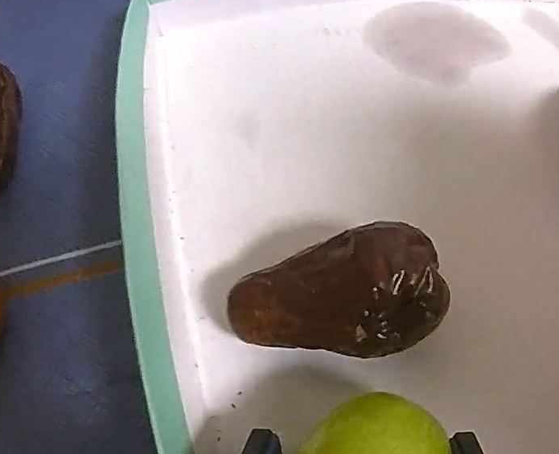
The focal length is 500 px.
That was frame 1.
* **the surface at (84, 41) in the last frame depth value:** 19 centimeters
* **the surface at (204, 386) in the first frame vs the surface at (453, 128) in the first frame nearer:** the surface at (204, 386) in the first frame
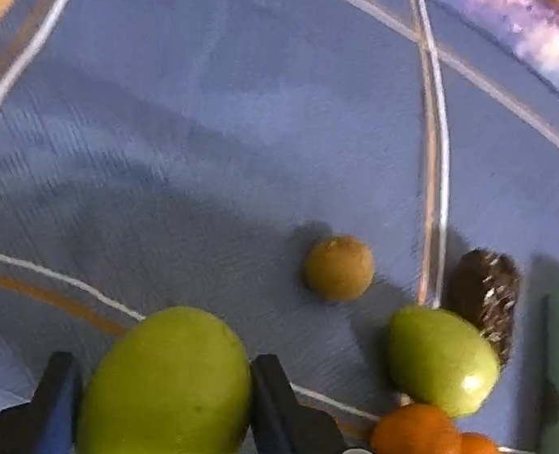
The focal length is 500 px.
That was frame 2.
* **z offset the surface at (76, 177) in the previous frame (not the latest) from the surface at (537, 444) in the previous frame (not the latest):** 5 centimeters
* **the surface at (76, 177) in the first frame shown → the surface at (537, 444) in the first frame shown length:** 17 centimeters
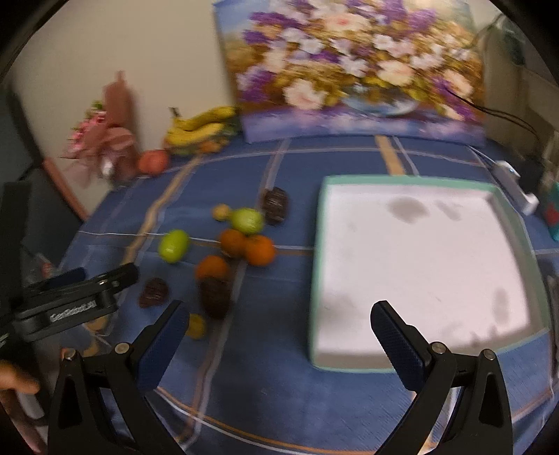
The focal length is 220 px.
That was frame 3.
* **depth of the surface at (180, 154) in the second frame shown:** 18 centimeters
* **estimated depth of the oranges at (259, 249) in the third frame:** 23 centimeters
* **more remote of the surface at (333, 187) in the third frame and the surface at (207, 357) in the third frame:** the surface at (333, 187) in the third frame
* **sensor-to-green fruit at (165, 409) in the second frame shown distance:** 9 centimeters
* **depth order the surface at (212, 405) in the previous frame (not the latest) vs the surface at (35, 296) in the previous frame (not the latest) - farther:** the surface at (35, 296) in the previous frame (not the latest)
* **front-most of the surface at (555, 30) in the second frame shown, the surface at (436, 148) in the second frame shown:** the surface at (436, 148) in the second frame shown
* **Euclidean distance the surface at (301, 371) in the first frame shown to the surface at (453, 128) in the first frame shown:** 10 centimeters
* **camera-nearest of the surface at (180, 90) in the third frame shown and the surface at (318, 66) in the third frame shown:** the surface at (318, 66) in the third frame shown
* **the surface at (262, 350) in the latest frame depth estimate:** 18 centimeters
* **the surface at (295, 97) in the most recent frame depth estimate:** 38 centimeters
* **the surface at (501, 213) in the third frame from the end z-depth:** 15 centimeters
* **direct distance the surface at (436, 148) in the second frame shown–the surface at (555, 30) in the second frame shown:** 21 centimeters
